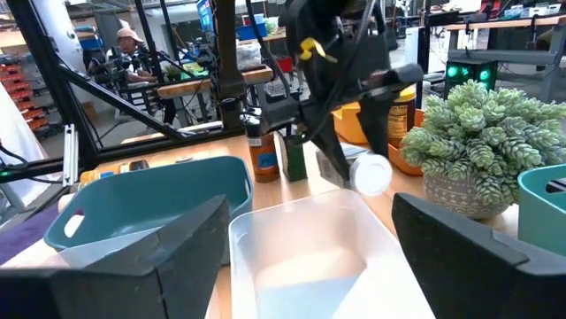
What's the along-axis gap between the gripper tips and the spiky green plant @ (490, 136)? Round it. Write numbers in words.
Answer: Sixteen centimetres.
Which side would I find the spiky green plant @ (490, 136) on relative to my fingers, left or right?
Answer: Right.
